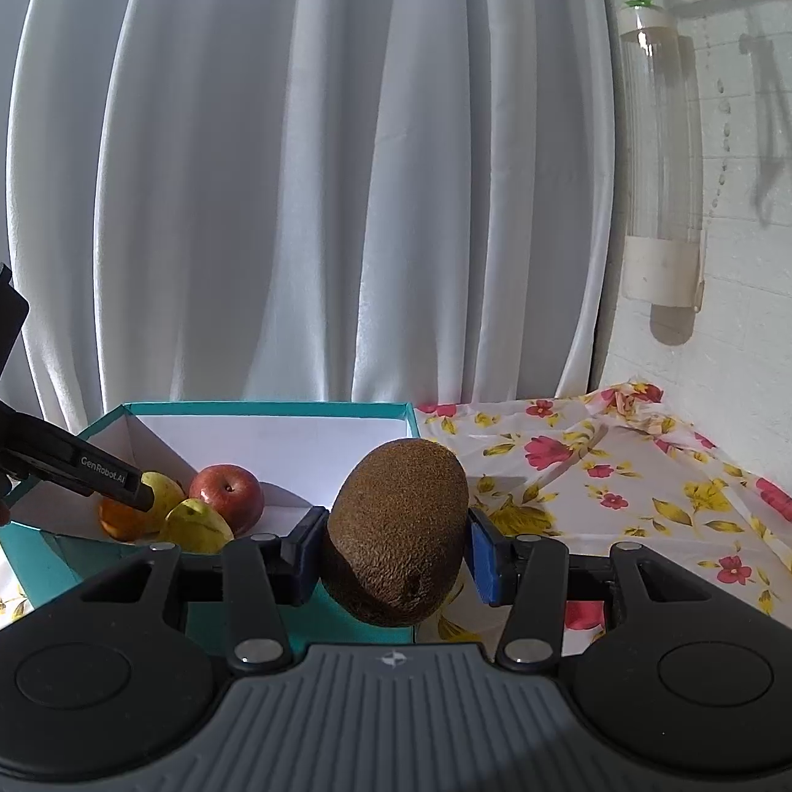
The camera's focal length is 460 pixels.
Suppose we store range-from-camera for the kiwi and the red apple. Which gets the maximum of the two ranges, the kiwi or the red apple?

the red apple

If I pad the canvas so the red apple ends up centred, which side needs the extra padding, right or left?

left

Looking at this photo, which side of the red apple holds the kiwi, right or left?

right

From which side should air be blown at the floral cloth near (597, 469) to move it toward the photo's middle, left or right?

right

